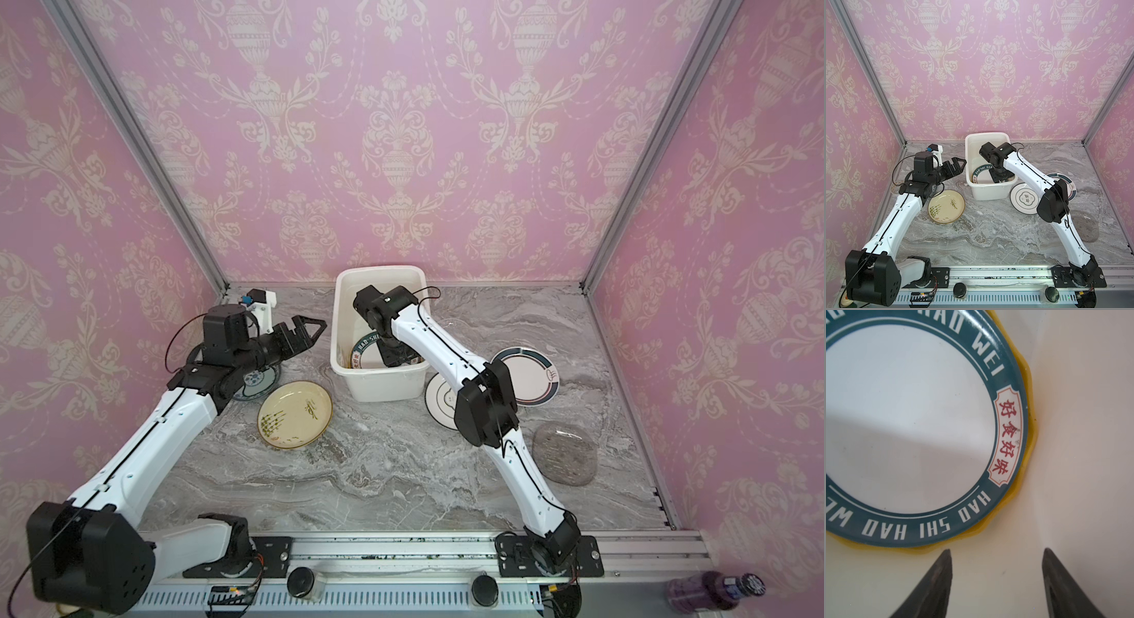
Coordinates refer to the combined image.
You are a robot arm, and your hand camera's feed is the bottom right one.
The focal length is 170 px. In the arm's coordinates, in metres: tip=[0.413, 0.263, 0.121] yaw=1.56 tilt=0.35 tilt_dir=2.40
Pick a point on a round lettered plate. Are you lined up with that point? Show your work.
Round lettered plate: pixel (900, 421)
Spot straight below the gripper: (978, 506)
Gap right in the image ≈ -0.056 m
Gap up in the image ≈ 0.068 m
Image right, in the arm's axes = (cos(yaw), sin(yaw)) = (cos(1.56), sin(1.56)) = (0.011, 1.000)
Image up, in the arm's axes = (-sin(yaw), cos(yaw)) = (-1.000, 0.011)
Move = gap right · image right + gap up · image up = -0.056 · (0.011, 1.000) + 0.068 · (-1.000, 0.011) = (-0.069, -0.055) m
Goal = tip + move = (0.413, 0.263) + (-0.069, -0.055) = (0.344, 0.208) m
Distance to move = √((-0.069)² + (-0.055)²) = 0.088 m
Lined up (within 0.02 m)? 0.088 ≥ 0.02, so no
